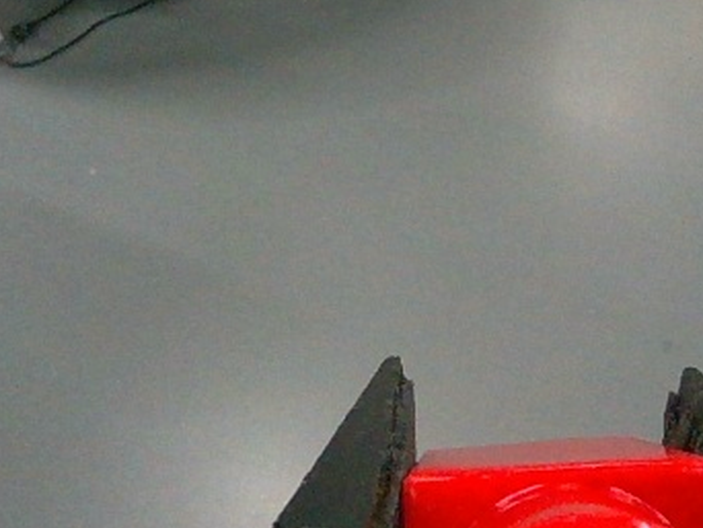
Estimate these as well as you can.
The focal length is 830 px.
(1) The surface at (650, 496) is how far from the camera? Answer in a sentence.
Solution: In this image, the depth of the surface at (650, 496) is roughly 7.4 centimeters.
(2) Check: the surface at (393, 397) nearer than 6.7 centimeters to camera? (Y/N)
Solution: N
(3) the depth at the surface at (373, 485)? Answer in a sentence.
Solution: The distance between the lens and the surface at (373, 485) is 7.6 centimeters.
